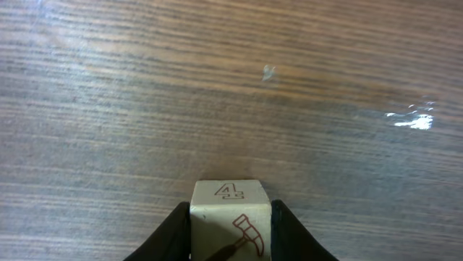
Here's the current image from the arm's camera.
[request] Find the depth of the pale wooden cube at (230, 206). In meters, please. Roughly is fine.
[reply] From the viewpoint of this photo, the pale wooden cube at (230, 206) is 0.08 m away.
